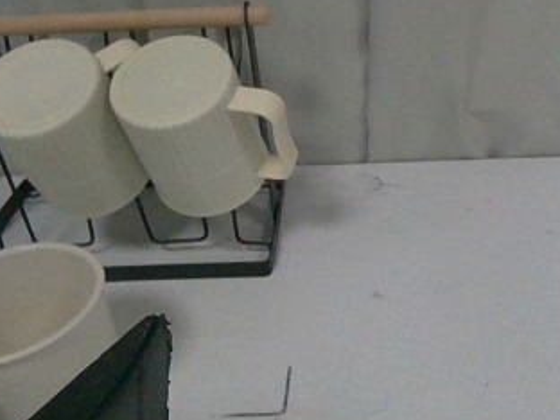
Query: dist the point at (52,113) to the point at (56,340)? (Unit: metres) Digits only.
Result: 0.135
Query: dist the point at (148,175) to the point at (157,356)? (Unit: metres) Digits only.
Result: 0.407
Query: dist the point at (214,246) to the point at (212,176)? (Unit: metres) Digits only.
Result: 0.102
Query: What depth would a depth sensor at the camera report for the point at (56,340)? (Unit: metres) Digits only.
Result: 0.361
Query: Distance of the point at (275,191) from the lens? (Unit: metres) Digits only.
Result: 0.548
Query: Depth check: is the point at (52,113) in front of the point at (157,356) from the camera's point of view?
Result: No.
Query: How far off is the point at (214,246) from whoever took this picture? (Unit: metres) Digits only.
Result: 0.549
